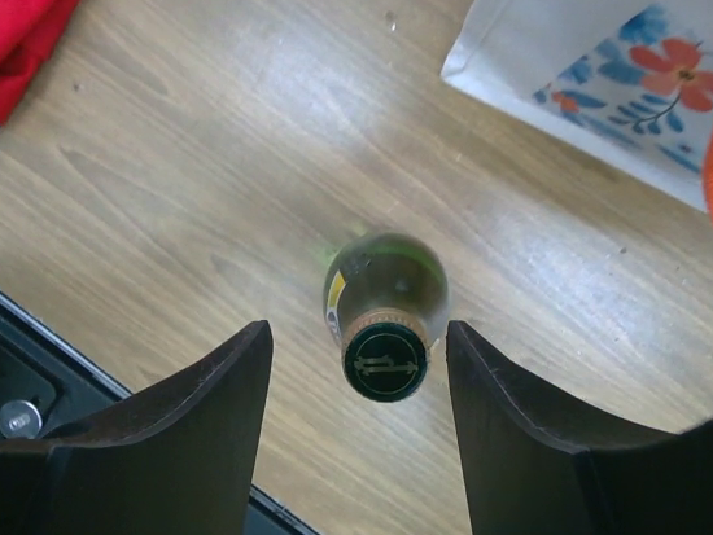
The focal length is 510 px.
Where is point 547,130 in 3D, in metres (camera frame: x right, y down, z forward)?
(0.121, -0.087, 0.315)

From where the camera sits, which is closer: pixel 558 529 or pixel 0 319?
pixel 558 529

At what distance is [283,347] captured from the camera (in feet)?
1.138

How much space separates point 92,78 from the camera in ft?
1.105

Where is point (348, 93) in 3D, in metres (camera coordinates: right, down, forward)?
(-0.005, -0.112, 0.327)

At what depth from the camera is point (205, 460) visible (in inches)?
3.70

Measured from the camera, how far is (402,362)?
152 mm

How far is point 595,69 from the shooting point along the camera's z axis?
222 millimetres

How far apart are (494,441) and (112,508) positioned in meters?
0.059

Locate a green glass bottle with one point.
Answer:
(388, 299)

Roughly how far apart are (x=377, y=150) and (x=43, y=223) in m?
0.230

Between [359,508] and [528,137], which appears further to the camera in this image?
[359,508]

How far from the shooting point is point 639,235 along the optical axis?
32.3 cm

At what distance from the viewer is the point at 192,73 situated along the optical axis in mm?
332

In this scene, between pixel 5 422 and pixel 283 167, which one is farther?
pixel 5 422

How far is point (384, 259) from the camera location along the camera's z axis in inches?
8.93

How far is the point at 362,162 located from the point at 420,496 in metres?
0.232

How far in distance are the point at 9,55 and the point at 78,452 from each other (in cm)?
35.0
